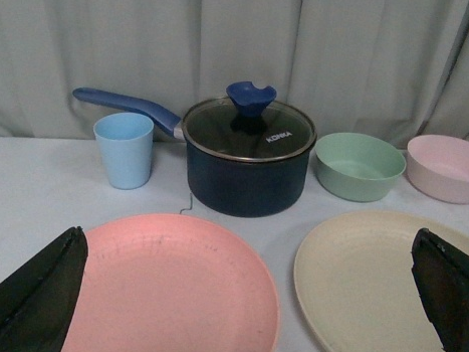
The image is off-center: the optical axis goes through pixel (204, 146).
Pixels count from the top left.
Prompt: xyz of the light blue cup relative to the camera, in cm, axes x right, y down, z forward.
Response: [-10.2, 2.4, 52.0]

